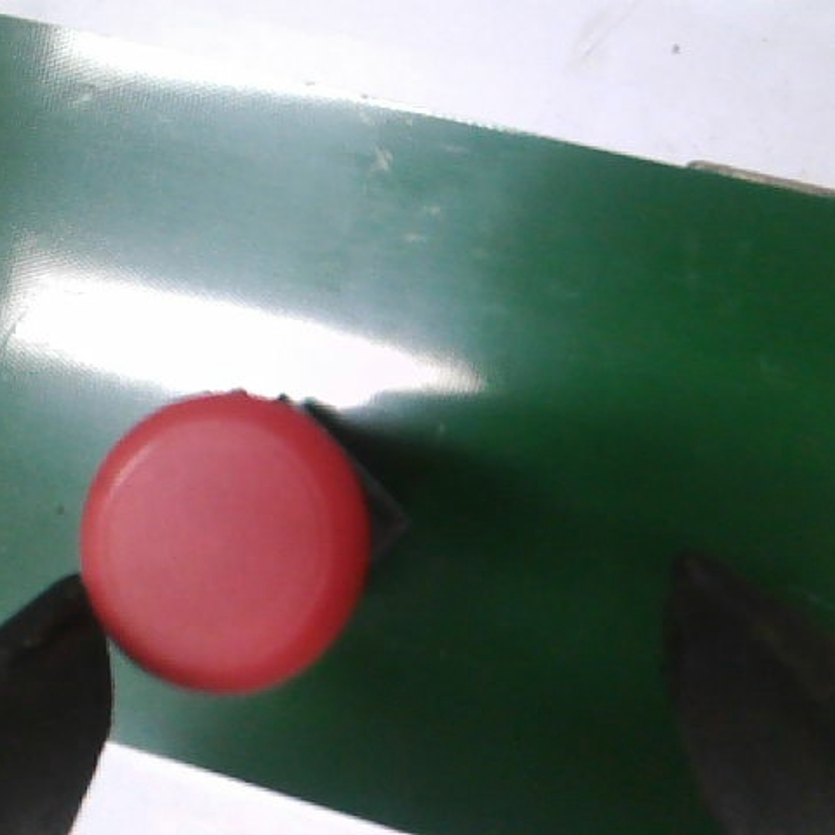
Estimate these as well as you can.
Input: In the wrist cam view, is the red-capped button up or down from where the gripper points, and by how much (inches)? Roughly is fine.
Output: up 1 in
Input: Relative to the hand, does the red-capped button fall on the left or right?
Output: left
